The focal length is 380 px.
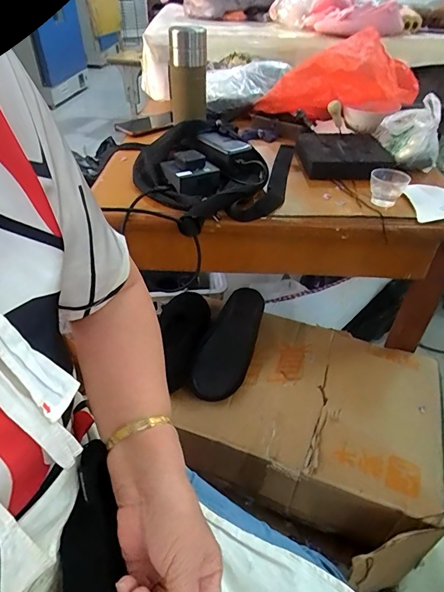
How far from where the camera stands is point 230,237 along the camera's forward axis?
0.58 m

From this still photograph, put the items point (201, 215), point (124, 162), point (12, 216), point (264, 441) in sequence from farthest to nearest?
point (124, 162) > point (264, 441) > point (201, 215) > point (12, 216)

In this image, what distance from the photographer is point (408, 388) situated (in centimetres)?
67.0

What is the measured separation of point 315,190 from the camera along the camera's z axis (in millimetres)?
640

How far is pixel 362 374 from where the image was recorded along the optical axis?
0.68 metres

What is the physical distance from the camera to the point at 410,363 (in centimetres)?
71.0

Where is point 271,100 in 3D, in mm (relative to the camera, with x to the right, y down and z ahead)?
(112, -446, 875)

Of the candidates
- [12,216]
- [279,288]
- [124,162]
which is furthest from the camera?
[279,288]

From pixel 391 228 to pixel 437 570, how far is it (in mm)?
643

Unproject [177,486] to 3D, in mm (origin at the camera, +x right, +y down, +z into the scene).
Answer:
(-35, 150, 301)

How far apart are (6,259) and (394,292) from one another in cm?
102.0

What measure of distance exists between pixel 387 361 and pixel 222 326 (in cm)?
31.3

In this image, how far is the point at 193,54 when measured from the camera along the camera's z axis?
0.72 metres

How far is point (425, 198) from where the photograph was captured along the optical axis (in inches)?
23.40

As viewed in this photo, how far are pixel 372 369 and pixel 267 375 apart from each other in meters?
0.19

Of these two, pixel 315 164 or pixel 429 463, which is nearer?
pixel 429 463

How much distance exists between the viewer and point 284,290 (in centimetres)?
122.4

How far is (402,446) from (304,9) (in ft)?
3.85

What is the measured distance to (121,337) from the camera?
1.142ft

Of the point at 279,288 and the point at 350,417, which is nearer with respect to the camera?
the point at 350,417

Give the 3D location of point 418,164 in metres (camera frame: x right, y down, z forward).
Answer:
(0.349, -0.234, 0.682)

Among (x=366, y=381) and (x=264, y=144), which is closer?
(x=366, y=381)

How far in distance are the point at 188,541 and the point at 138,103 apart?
2528 mm
